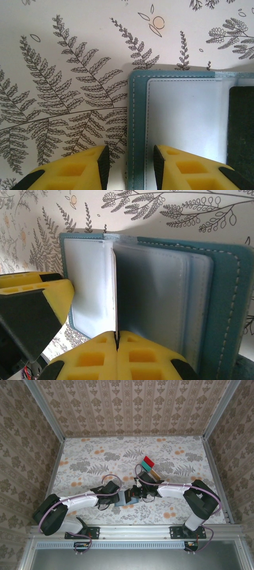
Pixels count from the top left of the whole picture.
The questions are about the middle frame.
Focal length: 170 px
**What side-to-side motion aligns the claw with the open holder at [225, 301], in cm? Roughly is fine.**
Roughly 5 cm to the right for the open holder at [225, 301].

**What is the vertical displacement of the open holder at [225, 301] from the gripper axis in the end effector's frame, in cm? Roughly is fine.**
The open holder at [225, 301] is 3 cm up.

